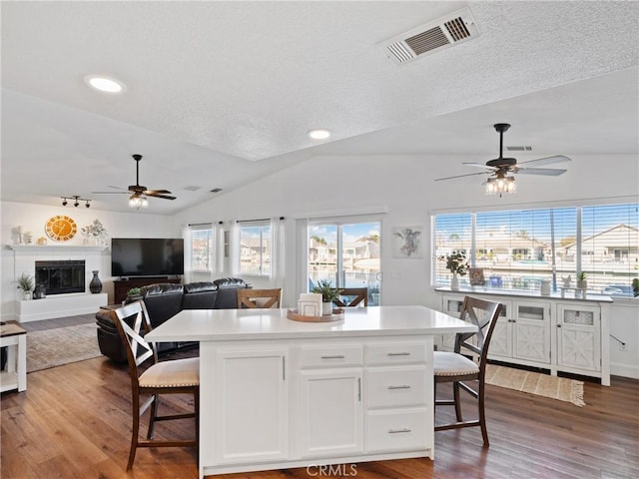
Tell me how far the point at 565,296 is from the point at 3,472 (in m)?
5.27

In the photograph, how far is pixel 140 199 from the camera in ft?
16.6

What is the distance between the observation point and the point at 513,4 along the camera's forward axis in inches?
52.3

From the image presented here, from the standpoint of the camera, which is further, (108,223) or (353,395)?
(108,223)

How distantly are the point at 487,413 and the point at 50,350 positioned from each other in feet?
18.0

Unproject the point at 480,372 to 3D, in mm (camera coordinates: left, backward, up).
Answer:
(-1161, -2482, -960)

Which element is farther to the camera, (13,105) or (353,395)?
(13,105)

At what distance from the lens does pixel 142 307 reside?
2707 mm

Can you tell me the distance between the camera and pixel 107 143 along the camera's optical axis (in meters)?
4.74

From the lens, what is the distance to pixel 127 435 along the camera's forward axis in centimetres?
265

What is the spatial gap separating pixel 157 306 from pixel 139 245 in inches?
184

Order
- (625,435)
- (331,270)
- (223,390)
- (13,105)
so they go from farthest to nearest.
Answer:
(331,270)
(13,105)
(625,435)
(223,390)

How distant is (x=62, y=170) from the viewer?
5.49 metres

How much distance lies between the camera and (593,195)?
4.16m

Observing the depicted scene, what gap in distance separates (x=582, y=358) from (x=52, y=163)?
749 centimetres

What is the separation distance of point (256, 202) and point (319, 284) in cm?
491

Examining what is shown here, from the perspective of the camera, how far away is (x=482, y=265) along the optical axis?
4965mm

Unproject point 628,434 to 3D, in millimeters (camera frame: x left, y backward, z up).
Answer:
(-2394, -2670, -1512)

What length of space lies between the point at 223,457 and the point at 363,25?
8.10 ft

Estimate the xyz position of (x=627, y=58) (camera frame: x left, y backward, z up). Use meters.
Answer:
(-1.52, -1.70, 0.89)

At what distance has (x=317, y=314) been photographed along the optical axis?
246cm

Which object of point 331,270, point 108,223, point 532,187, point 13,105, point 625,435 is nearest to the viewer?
point 625,435

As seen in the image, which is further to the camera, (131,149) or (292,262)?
(292,262)
